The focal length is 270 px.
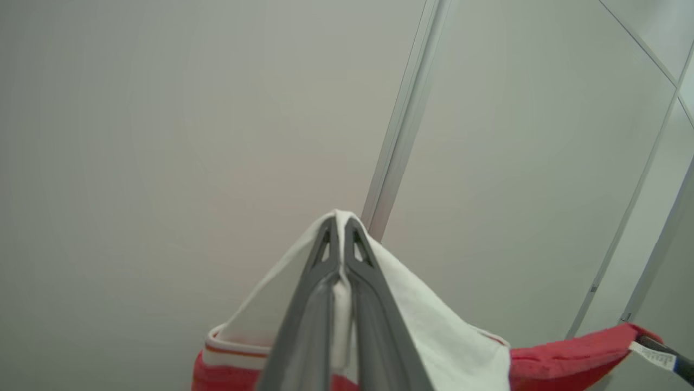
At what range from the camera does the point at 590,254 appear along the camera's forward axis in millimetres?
885

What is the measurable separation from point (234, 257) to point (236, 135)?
199mm

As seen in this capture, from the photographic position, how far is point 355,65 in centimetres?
45.7

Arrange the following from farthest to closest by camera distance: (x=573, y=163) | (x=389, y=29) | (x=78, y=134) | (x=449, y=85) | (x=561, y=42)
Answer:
(x=573, y=163), (x=561, y=42), (x=449, y=85), (x=389, y=29), (x=78, y=134)

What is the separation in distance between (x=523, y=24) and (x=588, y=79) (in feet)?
0.923

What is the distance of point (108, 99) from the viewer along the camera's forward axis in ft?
1.089

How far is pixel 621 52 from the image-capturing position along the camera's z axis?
69.5 centimetres

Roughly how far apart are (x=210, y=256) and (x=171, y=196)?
0.112 m

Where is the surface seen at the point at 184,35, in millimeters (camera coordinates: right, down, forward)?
(-217, -209, 351)

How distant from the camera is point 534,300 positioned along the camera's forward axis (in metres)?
0.827

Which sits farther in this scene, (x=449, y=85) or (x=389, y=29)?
(x=449, y=85)

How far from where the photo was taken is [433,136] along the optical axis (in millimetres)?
560

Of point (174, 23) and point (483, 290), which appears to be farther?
point (483, 290)

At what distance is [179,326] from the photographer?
0.434 metres

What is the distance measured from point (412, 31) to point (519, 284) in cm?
75.1

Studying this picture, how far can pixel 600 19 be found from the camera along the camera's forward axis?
0.637 metres

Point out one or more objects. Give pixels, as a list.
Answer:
- garment (433, 336)

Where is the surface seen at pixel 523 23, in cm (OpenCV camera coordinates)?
(38.5, -36.3, 55.9)
